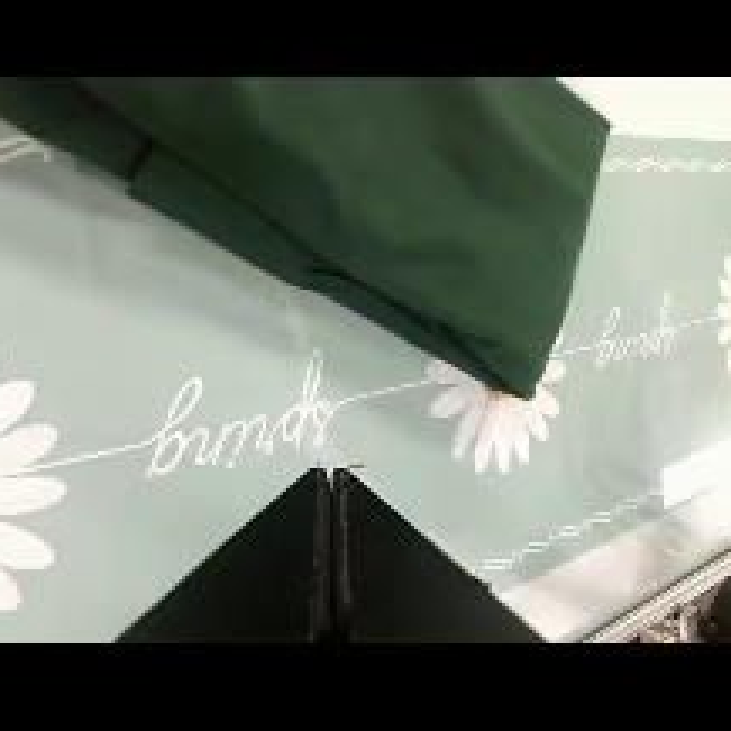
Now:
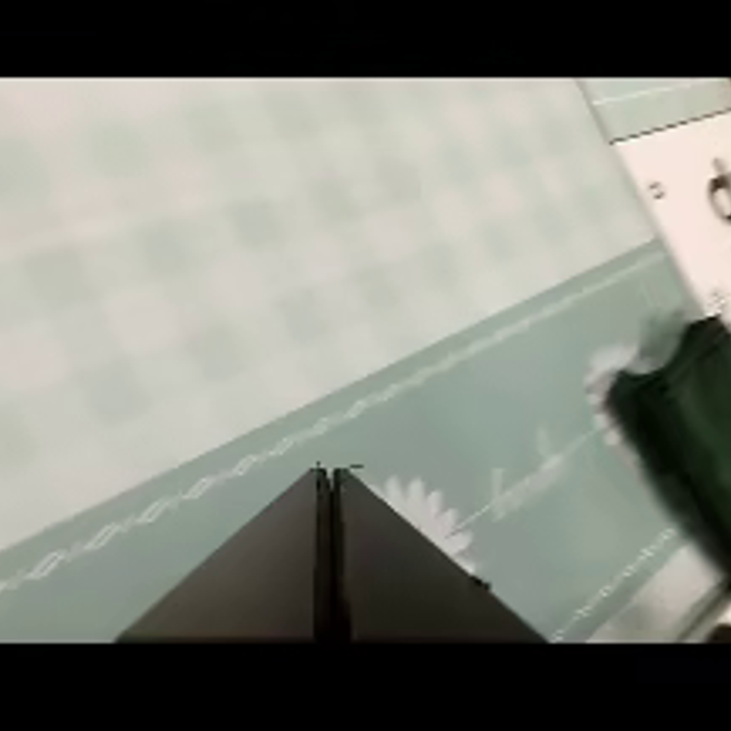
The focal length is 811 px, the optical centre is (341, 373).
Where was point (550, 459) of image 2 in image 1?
[665, 327]
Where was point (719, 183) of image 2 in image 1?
out of view
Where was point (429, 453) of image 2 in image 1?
[561, 256]
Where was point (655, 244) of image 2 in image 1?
out of view
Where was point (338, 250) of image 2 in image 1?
out of view
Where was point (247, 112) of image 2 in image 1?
out of view
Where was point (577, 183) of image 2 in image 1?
out of view
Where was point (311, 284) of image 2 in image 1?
out of view
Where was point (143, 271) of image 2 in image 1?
out of view
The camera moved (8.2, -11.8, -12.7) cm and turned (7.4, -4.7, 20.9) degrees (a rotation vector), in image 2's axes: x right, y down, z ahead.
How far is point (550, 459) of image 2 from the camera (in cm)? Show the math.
Match in image 1: (665, 327)
Lens distortion: small
Without the rotation = (665, 327) rotated by (-7.4, 4.7, -20.9) degrees = (720, 302)
Shift in x = 720 - 550 = 170 px
Pixels from centre = 720 - 341 = 379 px
Depth = (focal length * move right - pixels from centre * move ahead) / shift = (811 * 8.2 - 379 * (-12.7)) / 170 = (6650.2 - (-4813.3)) / 170 = 11463.5 / 170 = 67.4 cm
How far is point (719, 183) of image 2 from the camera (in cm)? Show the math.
Match in image 1: out of view, so can't triangulate
Depth ≈ 93.8 cm
